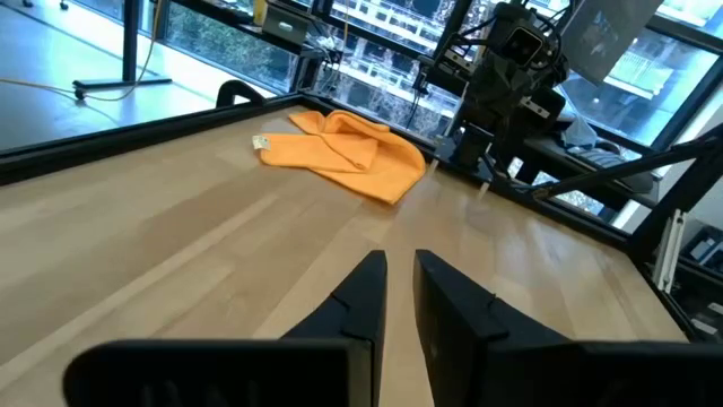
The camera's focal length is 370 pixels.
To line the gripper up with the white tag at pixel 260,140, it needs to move 15.5 centimetres to the left.
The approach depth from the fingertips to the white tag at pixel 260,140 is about 40.5 centimetres.
